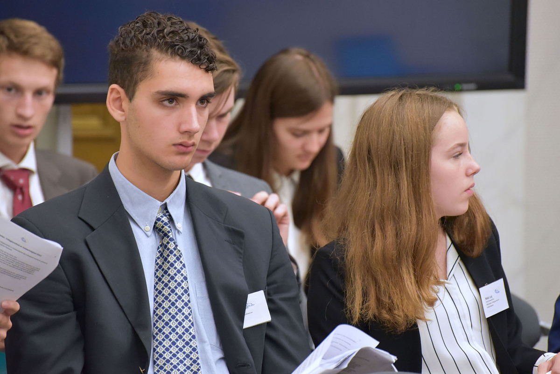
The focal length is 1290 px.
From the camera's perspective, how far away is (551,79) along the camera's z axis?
8727 millimetres

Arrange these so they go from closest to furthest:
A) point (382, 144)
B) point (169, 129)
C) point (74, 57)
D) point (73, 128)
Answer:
point (169, 129) → point (382, 144) → point (74, 57) → point (73, 128)

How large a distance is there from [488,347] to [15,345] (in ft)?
5.53

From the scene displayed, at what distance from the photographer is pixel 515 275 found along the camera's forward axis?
9125mm

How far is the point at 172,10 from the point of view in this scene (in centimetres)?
657

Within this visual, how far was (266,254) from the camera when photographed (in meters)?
3.79

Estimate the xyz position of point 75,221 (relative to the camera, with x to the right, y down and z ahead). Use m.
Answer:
(-0.53, 0.09, 3.32)

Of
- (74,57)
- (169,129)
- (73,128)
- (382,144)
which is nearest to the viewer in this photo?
(169,129)

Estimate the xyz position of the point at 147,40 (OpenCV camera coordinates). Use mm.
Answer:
(-355, -391, 3449)

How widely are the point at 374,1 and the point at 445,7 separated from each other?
1.41ft

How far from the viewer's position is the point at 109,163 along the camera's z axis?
361 cm

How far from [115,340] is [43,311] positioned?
0.62 feet

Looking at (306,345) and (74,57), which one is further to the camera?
(74,57)

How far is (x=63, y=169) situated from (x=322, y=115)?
125cm

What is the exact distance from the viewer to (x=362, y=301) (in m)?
4.01

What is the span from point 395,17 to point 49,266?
4.52 metres

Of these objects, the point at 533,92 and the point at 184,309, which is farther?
the point at 533,92

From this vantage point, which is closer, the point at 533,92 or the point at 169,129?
the point at 169,129

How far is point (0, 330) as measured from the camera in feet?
10.7

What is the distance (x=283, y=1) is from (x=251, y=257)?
341cm

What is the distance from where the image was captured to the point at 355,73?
284 inches

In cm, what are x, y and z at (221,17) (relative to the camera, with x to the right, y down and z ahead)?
(-31, -89, 678)

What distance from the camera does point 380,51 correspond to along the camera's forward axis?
7164 millimetres
